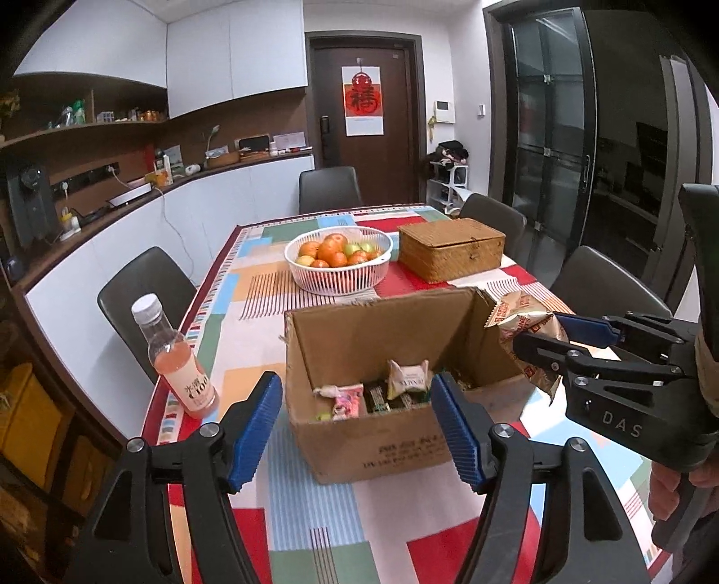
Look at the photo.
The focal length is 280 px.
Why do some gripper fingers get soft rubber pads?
Soft pads add friction and conform to the object, so it can be held securely with less force.
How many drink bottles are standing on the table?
There is one drink bottle on the table.
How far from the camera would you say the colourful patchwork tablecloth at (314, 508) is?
24.4 centimetres
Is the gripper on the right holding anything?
Yes, it's holding a wrapped item in a crinkly tan and white packet with reddish print.
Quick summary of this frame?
A dining table with a patchwork cloth holds a cardboard box of snacks, a fruit basket, a wicker box and a pink drink bottle, with black gripper parts in the foreground.
